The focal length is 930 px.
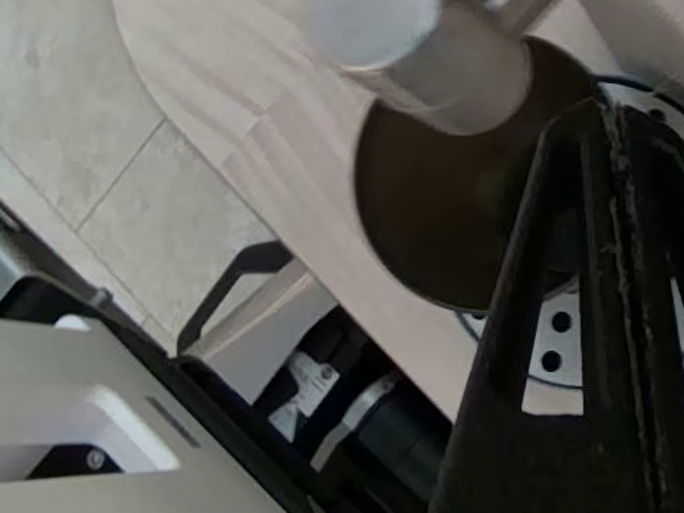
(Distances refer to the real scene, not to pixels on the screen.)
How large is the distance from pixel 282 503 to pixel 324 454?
501mm

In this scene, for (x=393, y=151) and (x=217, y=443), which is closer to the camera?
(x=393, y=151)

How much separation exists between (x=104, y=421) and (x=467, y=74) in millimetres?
387

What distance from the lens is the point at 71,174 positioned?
145.1 cm

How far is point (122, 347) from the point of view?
56.6 centimetres

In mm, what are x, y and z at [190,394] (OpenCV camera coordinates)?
(-85, 78, 573)

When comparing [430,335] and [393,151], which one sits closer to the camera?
[393,151]

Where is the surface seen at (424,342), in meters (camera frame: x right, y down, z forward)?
(0.036, 0.037, 0.403)

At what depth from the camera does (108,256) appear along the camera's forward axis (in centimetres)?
141.1

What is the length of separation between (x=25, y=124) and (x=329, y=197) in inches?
46.38

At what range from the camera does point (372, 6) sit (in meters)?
0.141

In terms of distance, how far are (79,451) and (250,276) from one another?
1.896 feet

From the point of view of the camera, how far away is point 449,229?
0.233 metres

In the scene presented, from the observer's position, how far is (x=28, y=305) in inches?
22.96

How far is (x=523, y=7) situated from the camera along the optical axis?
0.151m

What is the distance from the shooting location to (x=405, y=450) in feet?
3.205

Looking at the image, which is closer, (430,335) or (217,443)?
(430,335)

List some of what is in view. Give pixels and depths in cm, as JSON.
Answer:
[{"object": "cup", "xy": [433, 207], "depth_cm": 23.5}, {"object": "tap", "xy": [433, 7], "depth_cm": 13.7}]
